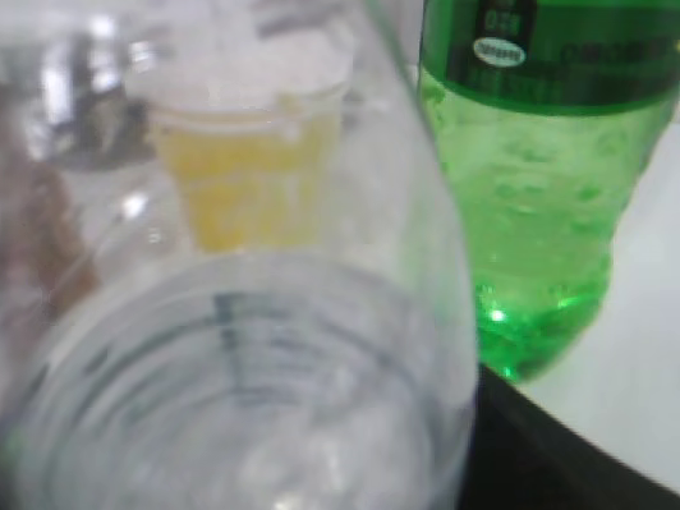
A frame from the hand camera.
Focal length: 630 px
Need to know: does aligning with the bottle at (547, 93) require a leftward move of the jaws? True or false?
False
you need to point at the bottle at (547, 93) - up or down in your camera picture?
Up
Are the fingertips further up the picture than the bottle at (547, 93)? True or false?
False
